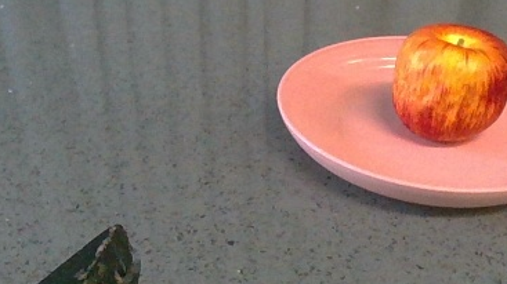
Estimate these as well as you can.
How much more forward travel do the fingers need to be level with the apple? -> About 7.6 inches.
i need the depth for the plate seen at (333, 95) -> Looks like 15.0 inches.
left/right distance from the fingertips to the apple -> About 2.8 inches to the right.
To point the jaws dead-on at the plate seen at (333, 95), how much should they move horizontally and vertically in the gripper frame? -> You'd move 0.5 inches to the right and 4.3 inches down.
